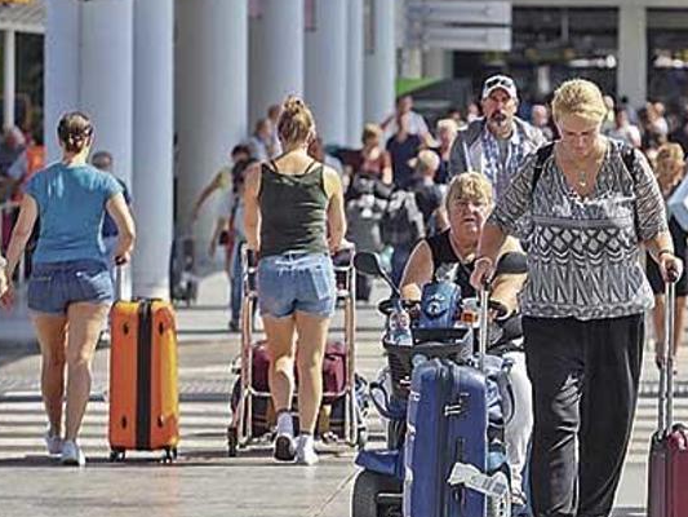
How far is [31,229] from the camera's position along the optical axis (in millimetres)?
13520

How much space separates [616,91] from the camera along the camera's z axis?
76110 millimetres

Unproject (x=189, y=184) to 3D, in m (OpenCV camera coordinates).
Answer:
(-1.99, -0.95, 33.99)

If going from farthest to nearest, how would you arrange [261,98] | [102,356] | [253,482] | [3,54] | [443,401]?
[3,54]
[261,98]
[102,356]
[253,482]
[443,401]

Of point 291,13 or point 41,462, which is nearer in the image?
point 41,462

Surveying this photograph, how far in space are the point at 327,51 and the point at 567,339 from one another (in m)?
32.7

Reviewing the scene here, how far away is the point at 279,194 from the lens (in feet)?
43.8

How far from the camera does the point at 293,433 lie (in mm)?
13779

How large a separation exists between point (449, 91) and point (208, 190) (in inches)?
942

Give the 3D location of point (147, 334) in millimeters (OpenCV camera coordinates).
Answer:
(-1013, 390, 13664)

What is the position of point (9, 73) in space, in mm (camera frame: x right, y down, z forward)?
(-5751, -3188, 45626)

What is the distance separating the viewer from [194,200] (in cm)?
3408

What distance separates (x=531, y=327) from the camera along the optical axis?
9.98m

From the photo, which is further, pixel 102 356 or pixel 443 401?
pixel 102 356

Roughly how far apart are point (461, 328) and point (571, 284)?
565 mm

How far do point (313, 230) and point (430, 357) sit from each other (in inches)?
130

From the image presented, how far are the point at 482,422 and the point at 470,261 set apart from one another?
177 cm

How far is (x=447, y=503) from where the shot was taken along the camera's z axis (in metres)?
9.61

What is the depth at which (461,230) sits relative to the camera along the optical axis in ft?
37.2

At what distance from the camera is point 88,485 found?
12904 millimetres

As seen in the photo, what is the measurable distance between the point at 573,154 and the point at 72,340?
4.23 metres

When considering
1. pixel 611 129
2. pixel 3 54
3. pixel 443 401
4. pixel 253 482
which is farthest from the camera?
pixel 3 54

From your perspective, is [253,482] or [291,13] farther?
[291,13]
